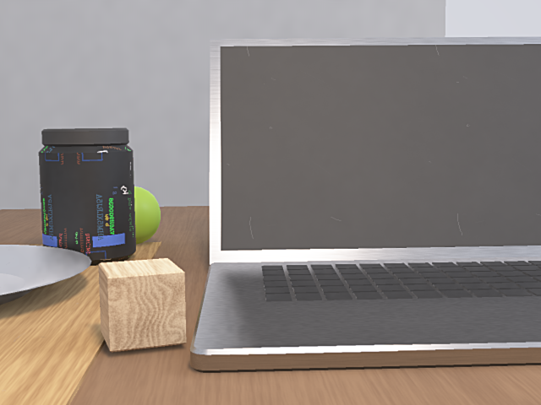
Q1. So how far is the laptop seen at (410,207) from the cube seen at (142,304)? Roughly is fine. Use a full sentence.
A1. Taking depth into account, the laptop seen at (410,207) and the cube seen at (142,304) are 29 cm apart.

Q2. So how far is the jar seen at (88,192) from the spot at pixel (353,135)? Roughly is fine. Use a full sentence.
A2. Taking depth into account, the jar seen at (88,192) and the spot at pixel (353,135) are 23 cm apart.

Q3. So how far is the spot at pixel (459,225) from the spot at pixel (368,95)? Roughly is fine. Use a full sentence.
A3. Taking depth into account, the spot at pixel (459,225) and the spot at pixel (368,95) are 14 cm apart.

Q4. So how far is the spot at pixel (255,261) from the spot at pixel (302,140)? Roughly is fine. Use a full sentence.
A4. Taking depth into account, the spot at pixel (255,261) and the spot at pixel (302,140) are 11 cm apart.

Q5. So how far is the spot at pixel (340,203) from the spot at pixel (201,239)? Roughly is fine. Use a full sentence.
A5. Taking depth into account, the spot at pixel (340,203) and the spot at pixel (201,239) are 22 cm apart.

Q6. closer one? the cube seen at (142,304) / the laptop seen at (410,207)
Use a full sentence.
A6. The nearer to the camera, of the cube seen at (142,304) and the laptop seen at (410,207), is the cube.

